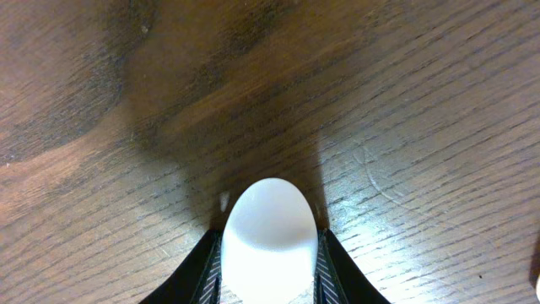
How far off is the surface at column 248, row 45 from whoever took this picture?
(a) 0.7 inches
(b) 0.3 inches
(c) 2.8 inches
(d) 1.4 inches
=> c
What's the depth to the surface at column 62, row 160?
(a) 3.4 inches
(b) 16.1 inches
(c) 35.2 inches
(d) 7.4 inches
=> a
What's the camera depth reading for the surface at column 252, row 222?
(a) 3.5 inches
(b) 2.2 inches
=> a
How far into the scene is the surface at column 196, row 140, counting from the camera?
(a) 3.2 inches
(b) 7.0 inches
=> a
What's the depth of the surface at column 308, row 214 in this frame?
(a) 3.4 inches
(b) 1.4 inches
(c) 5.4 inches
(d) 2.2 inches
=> a
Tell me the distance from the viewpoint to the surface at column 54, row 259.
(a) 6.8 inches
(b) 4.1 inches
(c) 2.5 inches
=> b
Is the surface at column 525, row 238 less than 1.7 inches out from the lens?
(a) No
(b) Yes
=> a
